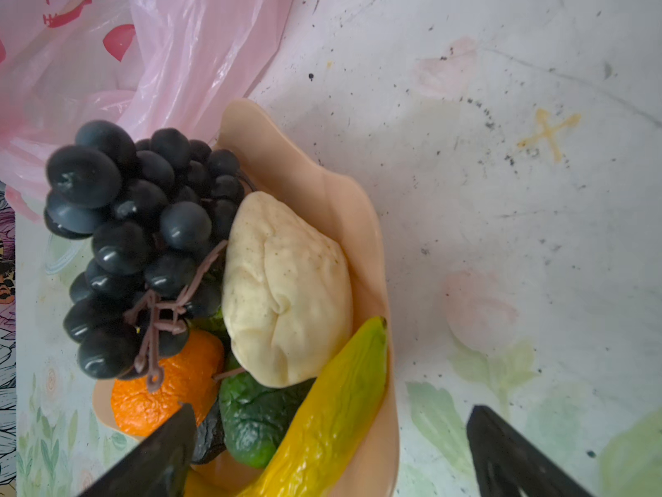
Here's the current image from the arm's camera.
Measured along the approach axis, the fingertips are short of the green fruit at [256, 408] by 3.0 centimeters.
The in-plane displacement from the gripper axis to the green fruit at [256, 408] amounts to 3.6 centimeters left and 3.3 centimeters down.
